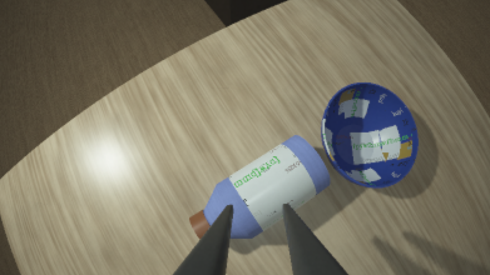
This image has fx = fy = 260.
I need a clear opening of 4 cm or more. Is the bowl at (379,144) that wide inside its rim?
Yes.
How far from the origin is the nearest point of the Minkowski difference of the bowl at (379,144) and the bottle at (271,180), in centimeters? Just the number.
1
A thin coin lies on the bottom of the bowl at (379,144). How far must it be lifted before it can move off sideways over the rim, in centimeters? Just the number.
4
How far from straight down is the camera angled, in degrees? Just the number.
16
